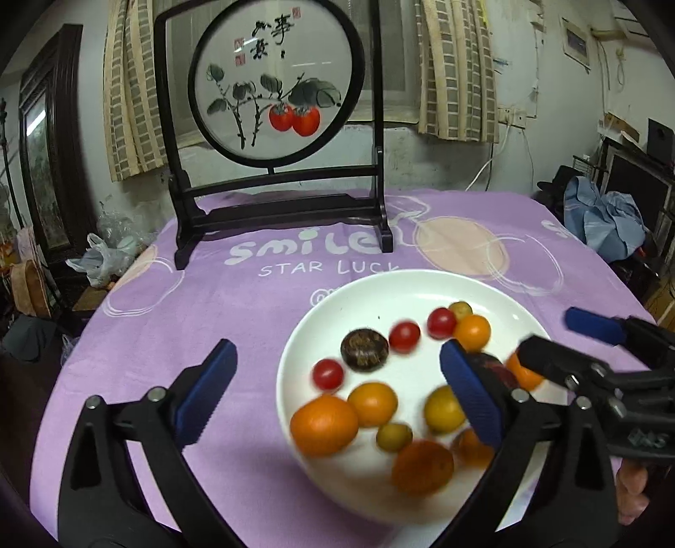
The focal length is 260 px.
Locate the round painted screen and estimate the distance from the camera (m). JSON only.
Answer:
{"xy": [276, 84], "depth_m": 0.292}

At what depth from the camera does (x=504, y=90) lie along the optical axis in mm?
760

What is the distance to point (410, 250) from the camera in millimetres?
381

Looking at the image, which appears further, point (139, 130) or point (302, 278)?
point (139, 130)

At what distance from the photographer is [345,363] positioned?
21.8 cm

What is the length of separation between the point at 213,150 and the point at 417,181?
862mm

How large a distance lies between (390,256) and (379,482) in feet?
0.98

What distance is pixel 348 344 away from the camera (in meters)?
0.22

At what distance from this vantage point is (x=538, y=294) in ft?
0.89

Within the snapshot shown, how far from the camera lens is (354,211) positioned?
42.3 centimetres

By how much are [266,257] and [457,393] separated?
12.96 inches

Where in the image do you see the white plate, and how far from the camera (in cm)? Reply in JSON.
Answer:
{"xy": [333, 314], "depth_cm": 25.5}

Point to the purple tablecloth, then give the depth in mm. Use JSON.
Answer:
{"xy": [220, 303], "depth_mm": 298}

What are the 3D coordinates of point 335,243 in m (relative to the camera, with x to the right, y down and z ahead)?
(-0.003, -0.036, 0.394)

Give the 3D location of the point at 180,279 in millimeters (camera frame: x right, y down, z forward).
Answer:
(-240, 19, 346)

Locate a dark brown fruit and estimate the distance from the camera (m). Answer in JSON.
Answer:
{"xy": [364, 350], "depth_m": 0.213}

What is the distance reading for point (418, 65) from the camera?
681 mm

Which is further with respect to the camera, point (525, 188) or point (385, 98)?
point (525, 188)

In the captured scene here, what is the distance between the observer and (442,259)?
354 mm

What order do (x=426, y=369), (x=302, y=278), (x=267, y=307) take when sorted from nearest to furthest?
1. (x=426, y=369)
2. (x=267, y=307)
3. (x=302, y=278)

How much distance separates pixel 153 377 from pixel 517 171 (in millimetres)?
1430
